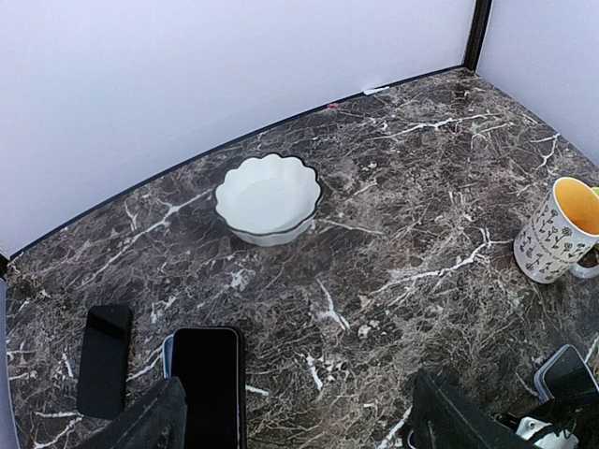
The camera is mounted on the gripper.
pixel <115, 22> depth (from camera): 326 mm
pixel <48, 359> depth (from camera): 328 mm
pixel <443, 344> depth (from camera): 312 mm
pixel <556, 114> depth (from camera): 548 mm
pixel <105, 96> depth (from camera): 391 mm
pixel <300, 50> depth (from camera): 496 mm
